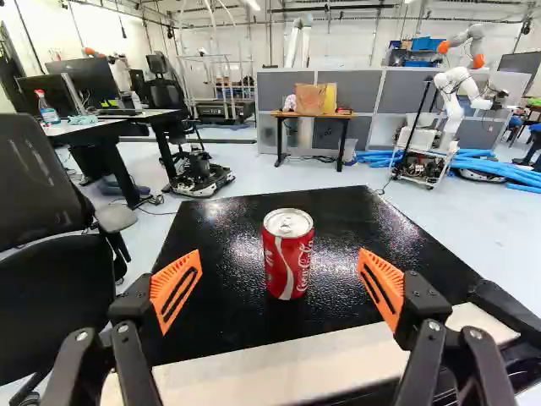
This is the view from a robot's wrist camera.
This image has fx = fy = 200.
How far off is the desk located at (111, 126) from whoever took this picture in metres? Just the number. 1.47
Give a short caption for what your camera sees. Soda can between orange gripper fingers in a robotics lab
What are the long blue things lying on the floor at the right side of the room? They look like long blue tubes or hoses.
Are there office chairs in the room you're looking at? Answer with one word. Yes
